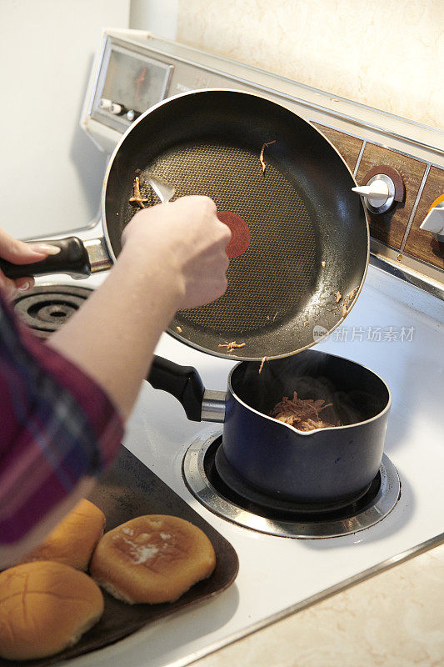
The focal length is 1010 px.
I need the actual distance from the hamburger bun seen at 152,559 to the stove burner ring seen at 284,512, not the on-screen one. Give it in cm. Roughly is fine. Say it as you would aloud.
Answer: sixteen centimetres
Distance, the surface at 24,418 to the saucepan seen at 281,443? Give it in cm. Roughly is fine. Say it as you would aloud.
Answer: thirty-five centimetres
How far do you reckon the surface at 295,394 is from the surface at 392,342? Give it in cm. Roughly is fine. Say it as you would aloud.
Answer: eighteen centimetres
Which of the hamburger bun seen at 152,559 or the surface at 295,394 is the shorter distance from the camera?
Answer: the hamburger bun seen at 152,559
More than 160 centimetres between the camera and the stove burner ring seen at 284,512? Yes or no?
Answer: no
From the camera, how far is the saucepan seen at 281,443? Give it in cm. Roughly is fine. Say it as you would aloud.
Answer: ninety-four centimetres
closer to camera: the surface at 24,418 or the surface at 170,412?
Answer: the surface at 24,418
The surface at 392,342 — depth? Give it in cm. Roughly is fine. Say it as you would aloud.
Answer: one hundred twenty centimetres
